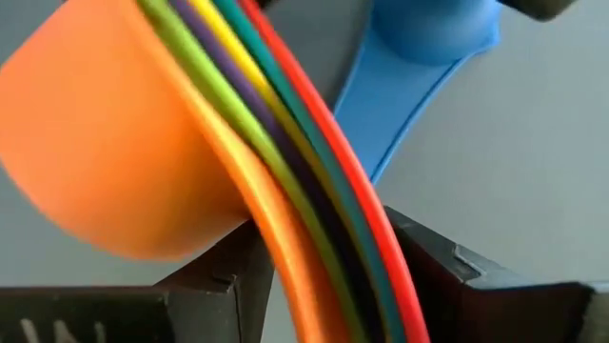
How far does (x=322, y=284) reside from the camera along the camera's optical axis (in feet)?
0.244

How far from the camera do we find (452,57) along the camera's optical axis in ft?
0.471

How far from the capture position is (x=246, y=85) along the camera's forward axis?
69mm

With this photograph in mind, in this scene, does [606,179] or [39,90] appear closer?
[39,90]

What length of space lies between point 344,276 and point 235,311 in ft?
0.089

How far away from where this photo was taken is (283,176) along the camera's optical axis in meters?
0.072

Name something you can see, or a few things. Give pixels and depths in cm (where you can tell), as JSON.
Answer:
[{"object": "orange bowl", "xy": [106, 133], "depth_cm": 7.6}, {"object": "stacked handles", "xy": [313, 249]}]

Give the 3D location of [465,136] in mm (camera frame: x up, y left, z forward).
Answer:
(17, -79, 149)

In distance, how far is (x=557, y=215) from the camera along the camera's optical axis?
0.149 m

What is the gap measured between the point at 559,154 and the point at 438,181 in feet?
0.194

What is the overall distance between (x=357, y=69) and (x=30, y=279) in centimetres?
20.1

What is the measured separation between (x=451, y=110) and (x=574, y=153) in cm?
6.2

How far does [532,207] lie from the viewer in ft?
0.489

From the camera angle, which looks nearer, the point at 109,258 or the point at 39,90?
the point at 39,90

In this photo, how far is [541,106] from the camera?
147 millimetres

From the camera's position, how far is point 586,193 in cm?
14.8

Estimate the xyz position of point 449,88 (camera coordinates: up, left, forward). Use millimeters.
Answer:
(40, -71, 149)

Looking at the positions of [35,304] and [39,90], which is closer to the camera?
[35,304]
